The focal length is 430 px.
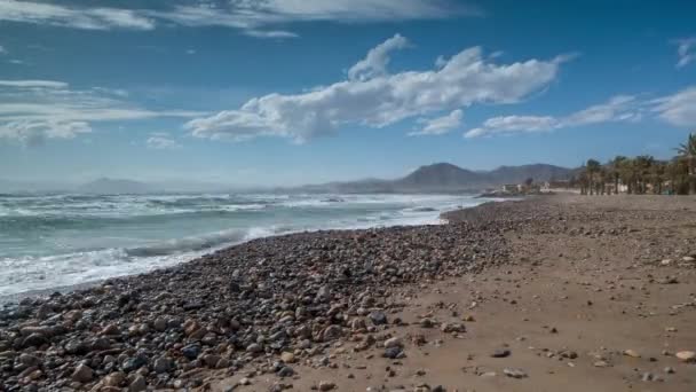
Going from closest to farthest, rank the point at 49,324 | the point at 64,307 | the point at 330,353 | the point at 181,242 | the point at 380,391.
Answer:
the point at 380,391
the point at 330,353
the point at 49,324
the point at 64,307
the point at 181,242

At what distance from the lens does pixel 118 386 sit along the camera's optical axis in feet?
13.6

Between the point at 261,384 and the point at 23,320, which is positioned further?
the point at 23,320

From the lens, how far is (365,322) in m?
5.42

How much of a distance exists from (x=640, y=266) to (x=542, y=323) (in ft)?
14.3

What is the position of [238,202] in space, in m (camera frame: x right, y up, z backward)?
(-15.40, -0.89, -60.06)

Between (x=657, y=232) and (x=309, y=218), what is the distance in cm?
2109

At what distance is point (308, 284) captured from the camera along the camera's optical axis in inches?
301

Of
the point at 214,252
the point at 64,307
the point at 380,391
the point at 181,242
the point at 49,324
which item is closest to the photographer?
the point at 380,391

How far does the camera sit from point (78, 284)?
31.0ft

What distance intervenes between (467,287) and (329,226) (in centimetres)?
1613

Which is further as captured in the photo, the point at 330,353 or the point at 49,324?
the point at 49,324

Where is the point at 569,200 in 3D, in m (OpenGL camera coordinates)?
(26.66, -0.48, -51.31)

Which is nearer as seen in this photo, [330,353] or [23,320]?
[330,353]

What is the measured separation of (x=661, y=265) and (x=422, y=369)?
660 centimetres

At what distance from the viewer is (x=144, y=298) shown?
7.35 metres

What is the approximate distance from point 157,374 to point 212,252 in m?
9.87

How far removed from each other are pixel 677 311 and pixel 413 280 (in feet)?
12.7

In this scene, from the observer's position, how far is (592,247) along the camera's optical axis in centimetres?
1092

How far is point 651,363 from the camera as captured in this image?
3.86 meters

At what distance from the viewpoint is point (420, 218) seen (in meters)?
28.5

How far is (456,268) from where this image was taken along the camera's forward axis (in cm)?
878

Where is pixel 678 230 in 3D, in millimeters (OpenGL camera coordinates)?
(10259, -1085, -13242)
